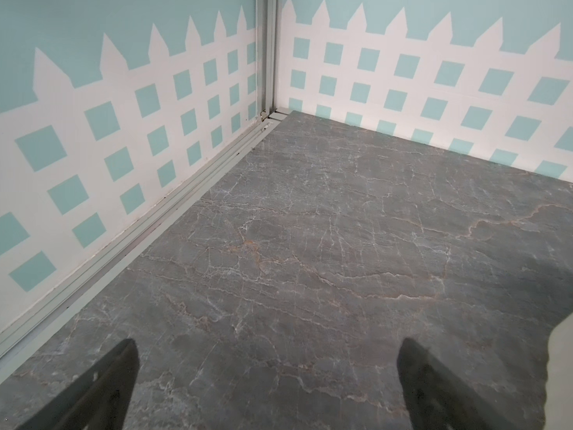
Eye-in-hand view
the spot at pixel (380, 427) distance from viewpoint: 17.4cm
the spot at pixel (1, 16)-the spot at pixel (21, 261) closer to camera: the spot at pixel (1, 16)
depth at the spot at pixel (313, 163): 37.2cm
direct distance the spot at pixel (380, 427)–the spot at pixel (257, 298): 11.4cm
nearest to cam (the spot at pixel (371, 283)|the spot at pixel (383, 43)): the spot at pixel (371, 283)
